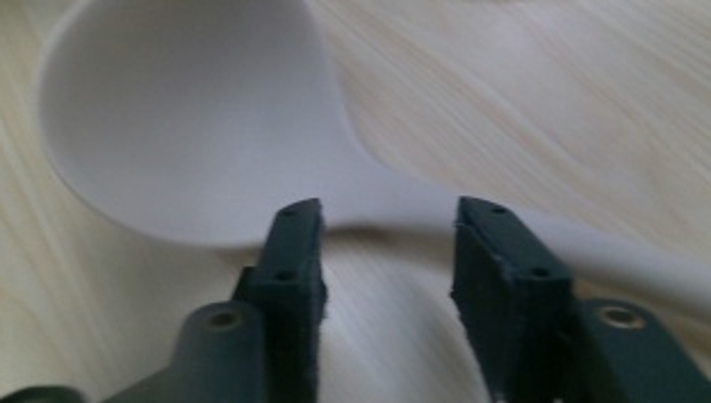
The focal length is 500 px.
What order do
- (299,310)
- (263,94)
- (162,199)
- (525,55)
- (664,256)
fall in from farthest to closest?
(525,55) → (263,94) → (162,199) → (664,256) → (299,310)

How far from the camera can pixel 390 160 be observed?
0.506 ft

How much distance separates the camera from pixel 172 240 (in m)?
0.14

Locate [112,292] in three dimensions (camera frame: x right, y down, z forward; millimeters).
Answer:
(-65, 24, 131)

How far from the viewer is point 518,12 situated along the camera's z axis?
195 mm

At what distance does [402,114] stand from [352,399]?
9.2 cm

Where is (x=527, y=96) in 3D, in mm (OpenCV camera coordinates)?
(58, -35, 169)

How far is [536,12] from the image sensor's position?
0.19 m

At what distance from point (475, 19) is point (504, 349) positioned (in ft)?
0.49

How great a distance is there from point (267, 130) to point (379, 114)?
0.125ft

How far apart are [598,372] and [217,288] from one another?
3.79 inches

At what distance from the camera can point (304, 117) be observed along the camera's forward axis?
15.6cm

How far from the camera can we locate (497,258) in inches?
3.12

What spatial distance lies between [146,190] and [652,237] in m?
0.14

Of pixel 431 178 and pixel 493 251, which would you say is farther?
pixel 431 178

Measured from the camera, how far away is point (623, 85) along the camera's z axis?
0.563 ft

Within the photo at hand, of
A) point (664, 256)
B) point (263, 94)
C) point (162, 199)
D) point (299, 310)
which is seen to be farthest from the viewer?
point (263, 94)

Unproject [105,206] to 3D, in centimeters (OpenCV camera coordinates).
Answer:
(-7.0, 0.1, 13.6)

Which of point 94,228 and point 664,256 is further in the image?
point 94,228

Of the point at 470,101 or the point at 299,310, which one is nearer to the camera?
the point at 299,310

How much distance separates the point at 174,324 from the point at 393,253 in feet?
0.20

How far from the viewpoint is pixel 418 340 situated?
0.402 ft

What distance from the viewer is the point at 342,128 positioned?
0.16 metres
